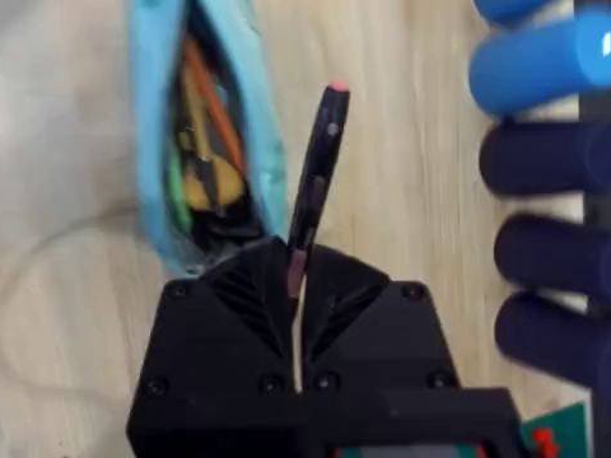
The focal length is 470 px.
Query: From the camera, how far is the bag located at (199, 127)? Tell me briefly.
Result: Close to 318 millimeters.
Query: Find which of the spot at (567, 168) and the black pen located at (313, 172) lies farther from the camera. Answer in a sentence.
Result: The more distant is the spot at (567, 168).
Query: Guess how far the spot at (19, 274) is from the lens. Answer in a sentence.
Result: I'd estimate 330 millimeters.
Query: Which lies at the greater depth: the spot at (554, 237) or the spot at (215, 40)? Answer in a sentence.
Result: My answer is the spot at (554, 237).
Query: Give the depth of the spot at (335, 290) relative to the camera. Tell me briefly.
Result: Maybe 164 millimeters.
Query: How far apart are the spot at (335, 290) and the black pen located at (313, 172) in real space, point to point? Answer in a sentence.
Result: That's roughly 45 millimeters.
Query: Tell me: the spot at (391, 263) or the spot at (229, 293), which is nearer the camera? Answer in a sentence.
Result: The spot at (229, 293) is closer to the camera.
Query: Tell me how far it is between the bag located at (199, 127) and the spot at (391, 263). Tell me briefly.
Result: Estimated: 207 millimeters.
